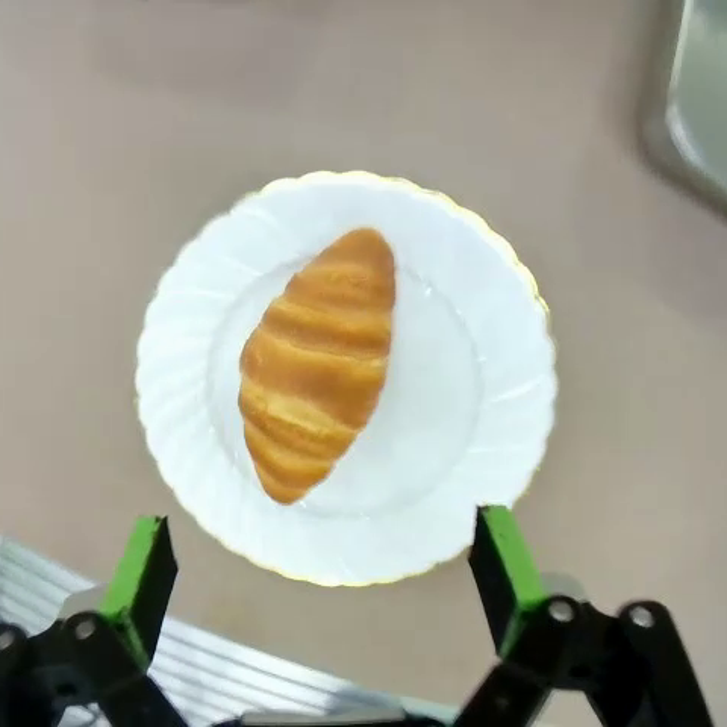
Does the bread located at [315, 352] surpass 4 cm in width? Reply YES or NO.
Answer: YES
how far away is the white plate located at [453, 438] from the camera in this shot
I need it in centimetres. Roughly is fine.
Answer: 28
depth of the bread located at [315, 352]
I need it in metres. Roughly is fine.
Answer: 0.25
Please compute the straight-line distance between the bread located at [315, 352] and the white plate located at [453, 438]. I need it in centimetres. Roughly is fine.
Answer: 9
